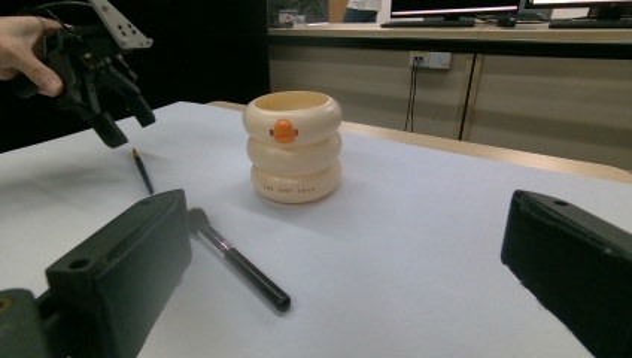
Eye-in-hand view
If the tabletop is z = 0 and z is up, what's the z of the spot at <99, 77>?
11.7 cm
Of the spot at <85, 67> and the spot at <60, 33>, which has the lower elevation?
the spot at <85, 67>
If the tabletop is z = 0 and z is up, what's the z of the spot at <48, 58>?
14.6 cm
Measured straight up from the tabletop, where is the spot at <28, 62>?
14.4 cm
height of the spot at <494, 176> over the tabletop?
0.0 cm
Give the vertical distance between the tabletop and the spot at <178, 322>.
0.0 cm
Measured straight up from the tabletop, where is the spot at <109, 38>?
16.2 cm
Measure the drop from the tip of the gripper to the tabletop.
12.5 cm
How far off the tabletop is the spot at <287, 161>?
5.4 cm
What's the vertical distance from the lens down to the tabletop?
18.3 cm
